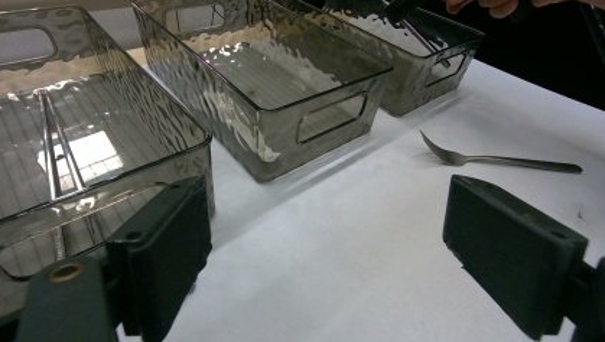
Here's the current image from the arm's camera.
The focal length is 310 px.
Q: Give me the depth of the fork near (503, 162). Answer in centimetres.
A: Estimated at 33.4 cm.
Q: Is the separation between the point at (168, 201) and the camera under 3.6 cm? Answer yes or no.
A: no
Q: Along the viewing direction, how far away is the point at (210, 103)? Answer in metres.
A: It's roughly 0.285 m from the lens.
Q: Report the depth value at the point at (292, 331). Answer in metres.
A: 0.191 m or so.
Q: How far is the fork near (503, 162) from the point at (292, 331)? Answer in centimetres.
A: They're about 28.5 cm apart.
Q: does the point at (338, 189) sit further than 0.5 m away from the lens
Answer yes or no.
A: no
